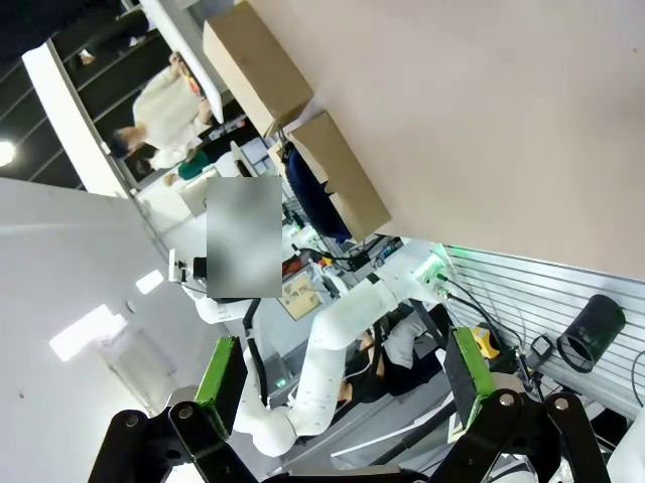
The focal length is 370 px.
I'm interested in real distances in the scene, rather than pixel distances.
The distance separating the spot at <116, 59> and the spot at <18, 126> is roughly 2.1 metres.
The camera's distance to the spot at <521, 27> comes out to 0.2 metres.
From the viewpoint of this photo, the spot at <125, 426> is 0.1 metres away.
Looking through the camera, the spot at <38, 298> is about 2.0 metres away.
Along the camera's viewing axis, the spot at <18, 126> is 4.5 metres out.
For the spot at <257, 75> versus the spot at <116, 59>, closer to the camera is the spot at <257, 75>.
